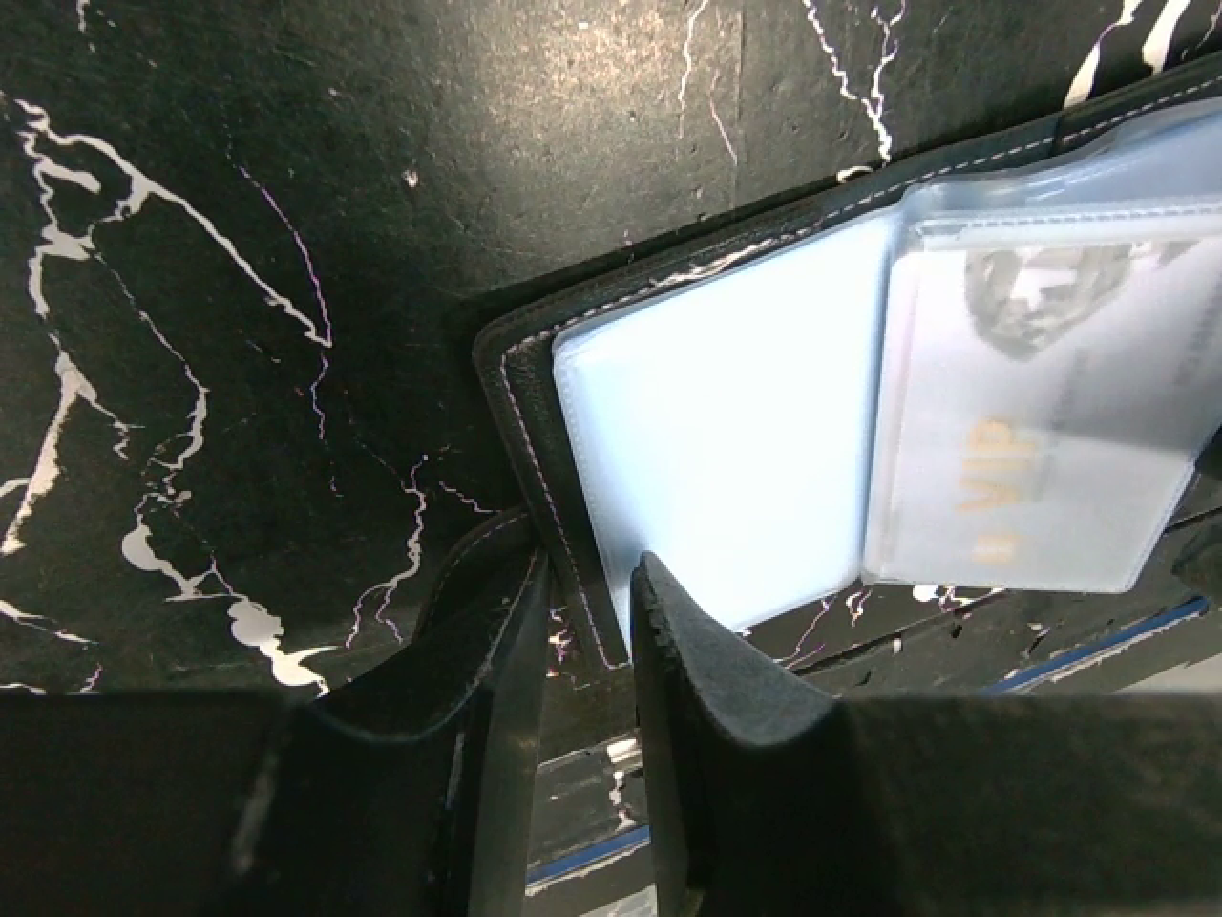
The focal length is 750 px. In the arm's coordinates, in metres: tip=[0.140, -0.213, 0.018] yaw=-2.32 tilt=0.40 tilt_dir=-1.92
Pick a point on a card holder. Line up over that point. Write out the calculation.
Card holder: at (516, 344)
Spot straight below the gripper: (588, 558)
Error right in the image ≈ -0.012 m
Error up in the image ≈ 0.053 m
Image right, in the arm's axes = (cos(yaw), sin(yaw)) = (cos(-2.32), sin(-2.32)) = (-0.681, -0.732)
Image up, in the arm's axes = (-sin(yaw), cos(yaw)) = (0.732, -0.681)
Move = error right · image right + error up · image up = -0.012 · (-0.681, -0.732) + 0.053 · (0.732, -0.681) = (0.047, -0.027) m
Goal = tip + move = (0.140, -0.213) + (0.047, -0.027) = (0.187, -0.240) m
Distance to move = √(0.047² + (-0.027)²) = 0.054 m
Lined up to begin with (within 0.02 m)? 0.054 ≥ 0.02, so no
